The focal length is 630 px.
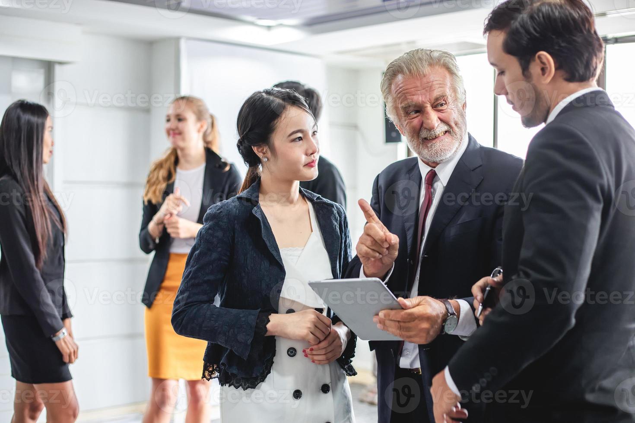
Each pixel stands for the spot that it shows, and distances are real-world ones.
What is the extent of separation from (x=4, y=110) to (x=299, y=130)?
262 cm

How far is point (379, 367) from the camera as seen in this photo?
1959 mm

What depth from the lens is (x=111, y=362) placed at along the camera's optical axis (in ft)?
14.1

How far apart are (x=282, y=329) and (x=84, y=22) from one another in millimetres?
2830

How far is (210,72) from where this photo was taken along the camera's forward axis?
426 cm

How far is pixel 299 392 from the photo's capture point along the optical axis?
1.86 m

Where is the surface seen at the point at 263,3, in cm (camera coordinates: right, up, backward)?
(-33, 125, -376)

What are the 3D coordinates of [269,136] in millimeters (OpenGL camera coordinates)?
(-154, 242, -2020)

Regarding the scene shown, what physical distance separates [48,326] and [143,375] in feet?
5.46

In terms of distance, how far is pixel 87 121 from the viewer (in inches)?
165

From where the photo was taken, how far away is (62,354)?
290cm

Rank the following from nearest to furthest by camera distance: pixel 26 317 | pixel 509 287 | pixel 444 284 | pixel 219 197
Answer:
pixel 509 287
pixel 444 284
pixel 26 317
pixel 219 197

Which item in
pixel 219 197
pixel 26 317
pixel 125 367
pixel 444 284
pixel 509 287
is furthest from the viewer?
pixel 125 367

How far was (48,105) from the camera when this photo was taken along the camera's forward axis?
4.00 metres

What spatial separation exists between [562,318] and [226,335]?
3.09 feet

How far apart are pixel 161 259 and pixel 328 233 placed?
1.75 metres

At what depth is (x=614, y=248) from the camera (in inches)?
50.6

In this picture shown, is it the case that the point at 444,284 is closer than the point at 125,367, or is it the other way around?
the point at 444,284

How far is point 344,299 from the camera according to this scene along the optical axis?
62.9 inches

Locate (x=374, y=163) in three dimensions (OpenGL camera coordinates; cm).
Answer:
(50, 41, -543)

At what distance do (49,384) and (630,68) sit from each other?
347cm

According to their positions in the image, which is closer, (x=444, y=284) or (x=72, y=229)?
(x=444, y=284)

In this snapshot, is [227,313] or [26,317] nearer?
[227,313]
